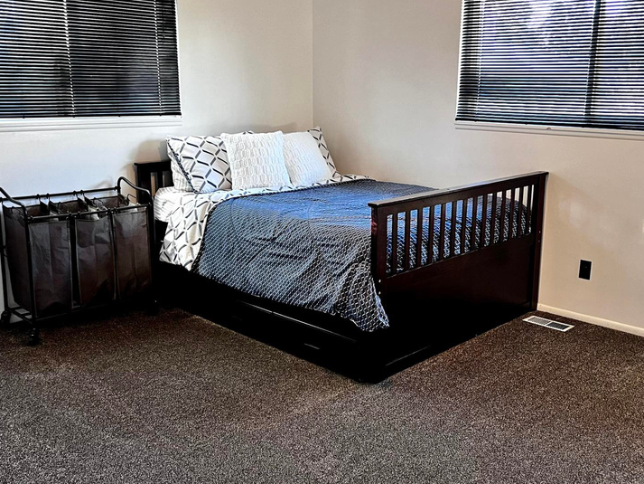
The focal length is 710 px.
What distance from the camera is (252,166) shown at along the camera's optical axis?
424 centimetres

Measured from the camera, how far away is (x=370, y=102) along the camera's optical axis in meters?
4.74

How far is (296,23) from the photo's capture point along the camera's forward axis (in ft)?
16.3

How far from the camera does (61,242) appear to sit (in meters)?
3.66

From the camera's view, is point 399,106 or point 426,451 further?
point 399,106

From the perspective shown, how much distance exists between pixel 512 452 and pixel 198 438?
1.15 metres

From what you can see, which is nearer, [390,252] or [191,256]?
[390,252]

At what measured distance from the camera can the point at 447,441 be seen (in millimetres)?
2615

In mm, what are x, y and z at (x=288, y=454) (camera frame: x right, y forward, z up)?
(-118, 2525, -753)

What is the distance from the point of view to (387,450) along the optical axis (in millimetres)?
2560

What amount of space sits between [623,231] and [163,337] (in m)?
2.46

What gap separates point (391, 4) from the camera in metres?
4.51

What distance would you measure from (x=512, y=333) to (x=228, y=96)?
7.75 feet

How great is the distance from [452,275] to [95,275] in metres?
1.86

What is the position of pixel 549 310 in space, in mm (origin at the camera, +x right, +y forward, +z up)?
(1316, 4064, -397)

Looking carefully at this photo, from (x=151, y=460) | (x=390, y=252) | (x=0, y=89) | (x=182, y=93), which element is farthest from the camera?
(x=182, y=93)

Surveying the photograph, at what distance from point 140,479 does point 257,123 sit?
9.69 feet

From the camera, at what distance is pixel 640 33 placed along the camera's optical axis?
11.4 feet

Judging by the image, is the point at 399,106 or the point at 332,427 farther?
the point at 399,106

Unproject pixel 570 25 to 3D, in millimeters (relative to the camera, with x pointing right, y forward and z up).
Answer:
(1320, 3742, 1146)

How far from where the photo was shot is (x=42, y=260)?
11.8ft

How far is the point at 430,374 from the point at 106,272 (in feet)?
5.93

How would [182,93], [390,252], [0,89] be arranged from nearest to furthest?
[390,252] < [0,89] < [182,93]
